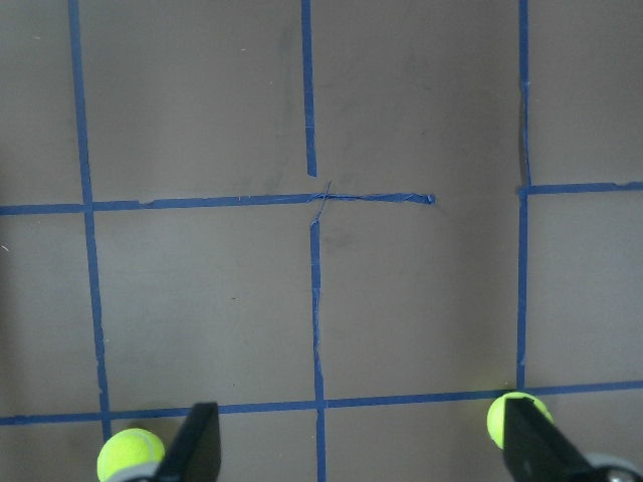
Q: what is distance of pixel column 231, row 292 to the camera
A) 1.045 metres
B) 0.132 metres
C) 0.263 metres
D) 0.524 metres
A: D)
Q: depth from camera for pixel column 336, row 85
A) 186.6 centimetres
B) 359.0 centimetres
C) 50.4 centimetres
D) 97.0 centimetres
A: C)
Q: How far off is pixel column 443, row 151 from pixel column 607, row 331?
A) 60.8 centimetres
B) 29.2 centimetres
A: B)
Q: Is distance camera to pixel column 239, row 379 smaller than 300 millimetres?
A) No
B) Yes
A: A)
